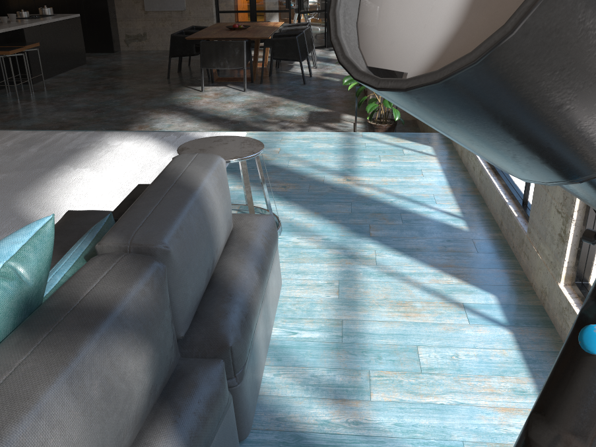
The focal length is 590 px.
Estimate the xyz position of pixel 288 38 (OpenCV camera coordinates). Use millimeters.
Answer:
(-155, -2876, 9077)

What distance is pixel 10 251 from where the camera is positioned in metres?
1.24

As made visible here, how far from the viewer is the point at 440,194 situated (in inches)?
145

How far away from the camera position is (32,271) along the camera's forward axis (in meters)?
1.24

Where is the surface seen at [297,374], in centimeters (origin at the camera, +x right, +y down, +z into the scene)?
(0, 54, 210)

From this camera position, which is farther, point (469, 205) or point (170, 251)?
point (469, 205)

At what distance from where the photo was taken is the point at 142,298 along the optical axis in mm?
1346

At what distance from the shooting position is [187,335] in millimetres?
1711

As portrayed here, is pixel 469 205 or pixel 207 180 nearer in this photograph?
pixel 207 180

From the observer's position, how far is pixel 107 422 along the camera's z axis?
1.14 metres

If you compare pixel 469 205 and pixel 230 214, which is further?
pixel 469 205

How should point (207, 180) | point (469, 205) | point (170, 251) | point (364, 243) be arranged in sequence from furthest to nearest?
point (469, 205), point (364, 243), point (207, 180), point (170, 251)

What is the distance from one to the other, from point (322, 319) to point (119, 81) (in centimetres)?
852

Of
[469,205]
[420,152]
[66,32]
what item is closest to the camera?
[469,205]

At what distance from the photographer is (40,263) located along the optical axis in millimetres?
1264

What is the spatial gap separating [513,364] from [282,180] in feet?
7.11

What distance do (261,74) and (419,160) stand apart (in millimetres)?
6525

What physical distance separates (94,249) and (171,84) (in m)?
8.23

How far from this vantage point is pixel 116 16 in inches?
516

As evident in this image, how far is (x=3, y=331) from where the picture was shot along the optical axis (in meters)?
1.16

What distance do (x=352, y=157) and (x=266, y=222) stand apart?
2094 millimetres

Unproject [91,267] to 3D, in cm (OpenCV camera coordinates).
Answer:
(-50, 11, 141)

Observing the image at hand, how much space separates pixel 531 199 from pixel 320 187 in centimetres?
136
